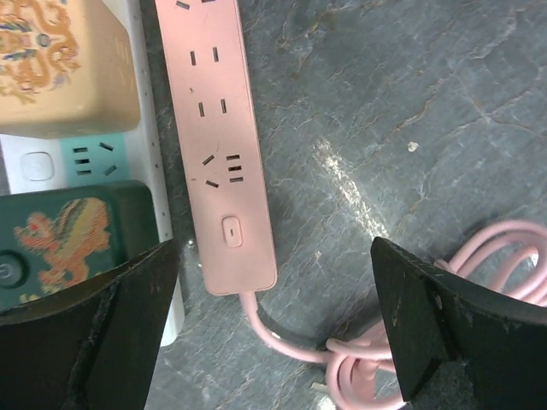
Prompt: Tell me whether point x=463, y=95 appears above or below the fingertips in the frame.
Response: Above.

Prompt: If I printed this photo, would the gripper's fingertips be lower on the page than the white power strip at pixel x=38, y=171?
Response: Yes.

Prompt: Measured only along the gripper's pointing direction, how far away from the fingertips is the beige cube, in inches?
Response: 1.3 inches.

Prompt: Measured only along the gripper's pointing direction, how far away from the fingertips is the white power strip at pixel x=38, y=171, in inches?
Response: 1.9 inches.

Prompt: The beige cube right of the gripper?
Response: No.

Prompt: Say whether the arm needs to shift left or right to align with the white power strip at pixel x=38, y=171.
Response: Left.

